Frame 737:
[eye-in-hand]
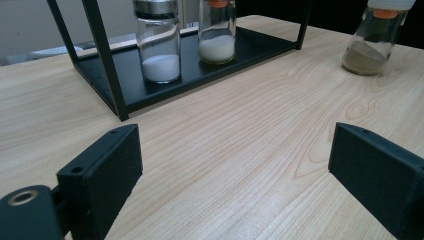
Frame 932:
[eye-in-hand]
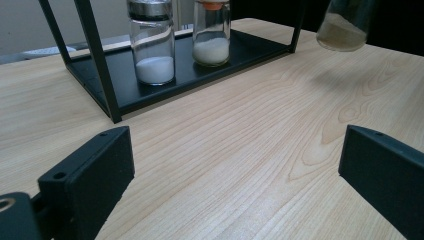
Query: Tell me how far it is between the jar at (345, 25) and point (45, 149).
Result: Around 0.413 m
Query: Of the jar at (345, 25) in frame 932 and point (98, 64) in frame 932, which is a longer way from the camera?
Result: The jar at (345, 25) in frame 932
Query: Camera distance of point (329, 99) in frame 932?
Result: Around 0.323 m
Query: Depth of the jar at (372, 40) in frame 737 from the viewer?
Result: Around 0.343 m
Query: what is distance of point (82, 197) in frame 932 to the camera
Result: Around 0.061 m
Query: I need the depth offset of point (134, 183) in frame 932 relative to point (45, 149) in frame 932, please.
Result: Around -0.031 m
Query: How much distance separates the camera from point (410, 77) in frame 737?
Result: Around 0.374 m
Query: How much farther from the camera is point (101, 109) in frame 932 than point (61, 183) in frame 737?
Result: 0.222 m
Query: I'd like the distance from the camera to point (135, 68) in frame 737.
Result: Around 0.364 m
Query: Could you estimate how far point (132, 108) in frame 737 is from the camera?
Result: Around 0.273 m
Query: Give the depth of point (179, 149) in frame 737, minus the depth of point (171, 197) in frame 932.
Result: 0.044 m
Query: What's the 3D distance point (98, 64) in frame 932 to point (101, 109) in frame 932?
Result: Around 0.087 m
